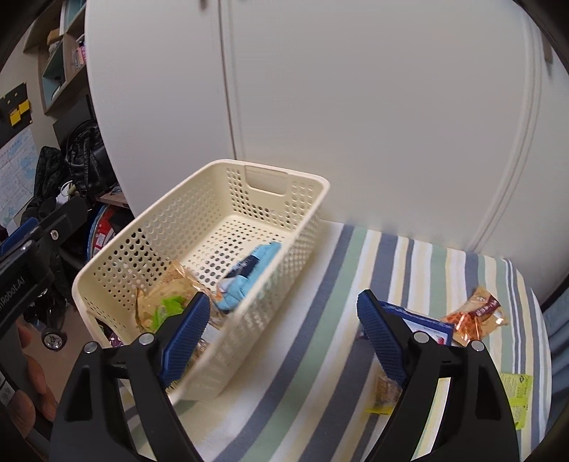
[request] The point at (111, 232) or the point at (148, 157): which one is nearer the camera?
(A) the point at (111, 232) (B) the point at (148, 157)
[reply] B
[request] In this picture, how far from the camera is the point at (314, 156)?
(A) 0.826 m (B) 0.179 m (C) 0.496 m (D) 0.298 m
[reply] D
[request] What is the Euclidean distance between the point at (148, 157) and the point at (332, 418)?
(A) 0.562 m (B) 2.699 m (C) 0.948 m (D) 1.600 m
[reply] A
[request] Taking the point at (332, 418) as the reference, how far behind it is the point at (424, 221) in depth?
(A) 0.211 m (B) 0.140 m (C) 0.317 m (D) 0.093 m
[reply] B
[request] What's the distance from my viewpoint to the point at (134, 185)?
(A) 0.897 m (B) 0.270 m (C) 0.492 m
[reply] C
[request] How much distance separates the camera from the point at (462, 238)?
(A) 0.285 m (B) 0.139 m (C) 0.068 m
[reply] A
